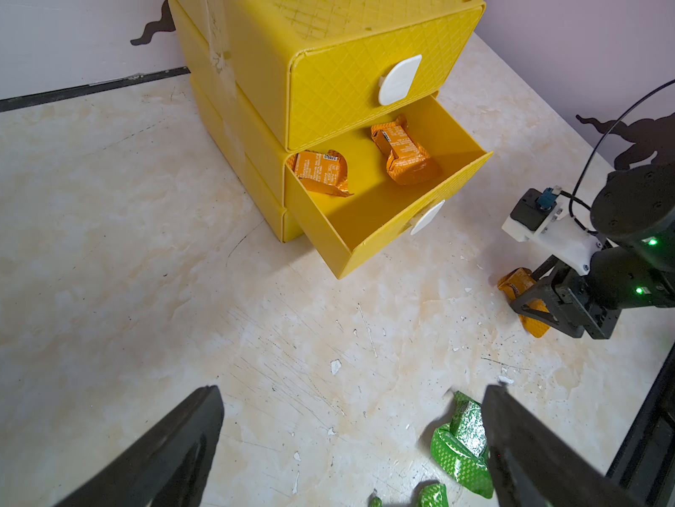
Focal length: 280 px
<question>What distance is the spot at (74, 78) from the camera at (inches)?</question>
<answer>15.1 inches.</answer>
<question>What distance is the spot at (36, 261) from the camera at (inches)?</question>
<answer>11.3 inches.</answer>
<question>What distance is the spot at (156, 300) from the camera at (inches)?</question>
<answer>11.6 inches.</answer>
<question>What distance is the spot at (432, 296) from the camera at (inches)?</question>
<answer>14.1 inches.</answer>
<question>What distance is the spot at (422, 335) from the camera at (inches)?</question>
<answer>13.2 inches.</answer>
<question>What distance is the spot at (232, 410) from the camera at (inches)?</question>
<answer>10.7 inches.</answer>
